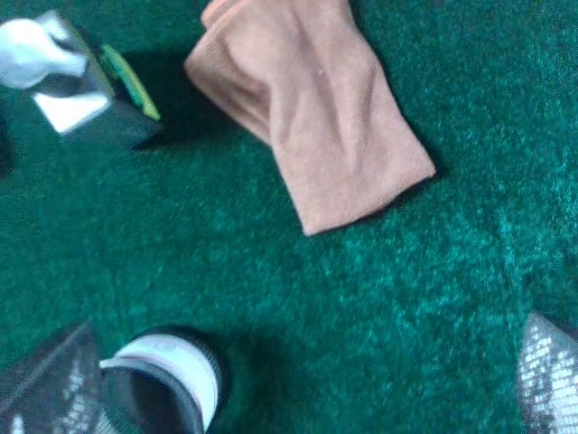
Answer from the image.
Looking through the camera, the point at 540,110 is about 382 mm away.
The distance from the point at 395,285 to the point at 135,96 is 217 mm.
Seen from the camera, the point at 37,143 lies at a depth of 397 mm.
From where the picture was taken, the point at 252,51 is about 352 mm away.
